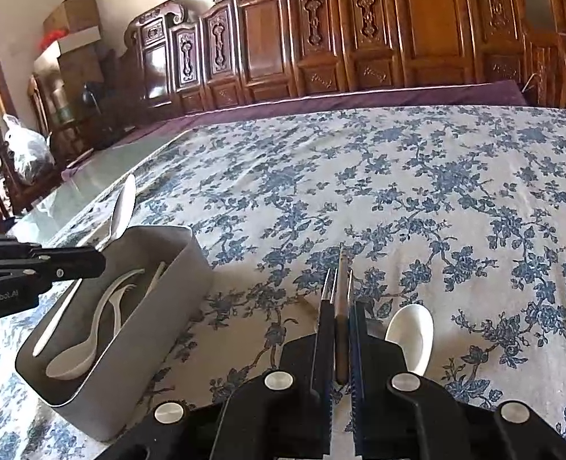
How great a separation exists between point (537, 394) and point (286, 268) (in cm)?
23.6

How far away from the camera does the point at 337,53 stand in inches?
48.26

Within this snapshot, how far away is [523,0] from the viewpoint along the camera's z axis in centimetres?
80.0

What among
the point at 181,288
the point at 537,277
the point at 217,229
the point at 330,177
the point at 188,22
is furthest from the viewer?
the point at 188,22

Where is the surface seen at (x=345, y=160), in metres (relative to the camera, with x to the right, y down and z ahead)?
(0.087, -0.098, 0.482)

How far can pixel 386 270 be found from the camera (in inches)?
11.30

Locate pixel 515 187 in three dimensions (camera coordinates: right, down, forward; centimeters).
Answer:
(25.7, -4.9, 32.7)

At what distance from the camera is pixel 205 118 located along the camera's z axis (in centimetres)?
148.6

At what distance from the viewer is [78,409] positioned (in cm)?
19.1

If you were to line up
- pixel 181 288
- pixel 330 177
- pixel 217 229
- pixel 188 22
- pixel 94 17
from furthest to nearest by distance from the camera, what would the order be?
pixel 94 17
pixel 188 22
pixel 330 177
pixel 217 229
pixel 181 288

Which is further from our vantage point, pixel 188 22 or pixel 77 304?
pixel 188 22

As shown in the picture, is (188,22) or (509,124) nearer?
(509,124)

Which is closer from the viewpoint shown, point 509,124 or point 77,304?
point 77,304

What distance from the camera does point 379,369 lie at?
0.276ft

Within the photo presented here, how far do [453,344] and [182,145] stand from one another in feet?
2.363

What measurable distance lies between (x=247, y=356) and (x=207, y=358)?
0.115 ft

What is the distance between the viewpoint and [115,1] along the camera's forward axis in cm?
164.3

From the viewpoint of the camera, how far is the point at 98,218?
578 millimetres

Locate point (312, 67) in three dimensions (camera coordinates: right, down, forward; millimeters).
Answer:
(101, -650, 1299)

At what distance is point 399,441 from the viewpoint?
0.064 m

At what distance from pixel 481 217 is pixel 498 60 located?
101.8 centimetres

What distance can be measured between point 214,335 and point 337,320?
7.66 inches

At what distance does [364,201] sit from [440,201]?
84mm
